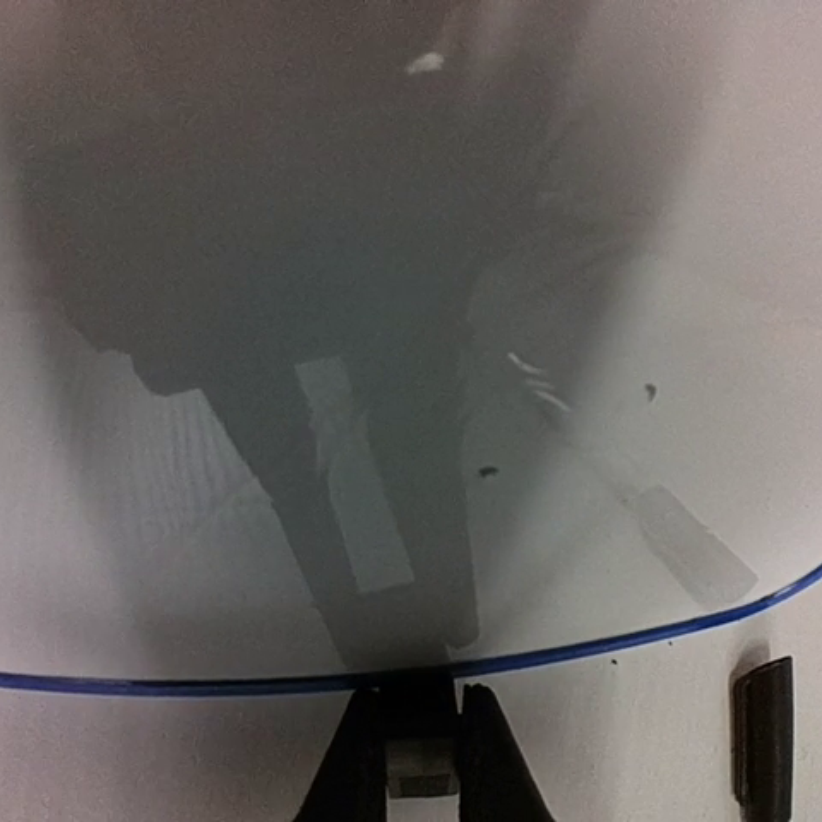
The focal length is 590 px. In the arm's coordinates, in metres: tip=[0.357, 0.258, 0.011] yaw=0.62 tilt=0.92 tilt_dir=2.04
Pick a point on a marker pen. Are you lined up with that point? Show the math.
Marker pen: pixel (416, 766)
Going straight down, the gripper lands at: (436, 708)
Offset right in the picture ~ -0.004 m
Offset up in the picture ~ -0.011 m
Picture right, in the arm's axes = (cos(yaw), sin(yaw)) = (cos(0.62), sin(0.62)) = (0.814, 0.581)
Picture up, in the arm's axes = (-sin(yaw), cos(yaw)) = (-0.581, 0.814)
Move = offset right * picture right + offset up * picture up = -0.004 * (0.814, 0.581) + (-0.011) * (-0.581, 0.814) = (0.003, -0.011) m
Goal = tip + move = (0.357, 0.258) + (0.003, -0.011) = (0.360, 0.247) m
Length of the move = sqrt(0.003**2 + (-0.011)**2) = 0.011 m
Lined up (within 0.02 m)? 0.011 < 0.02, so yes
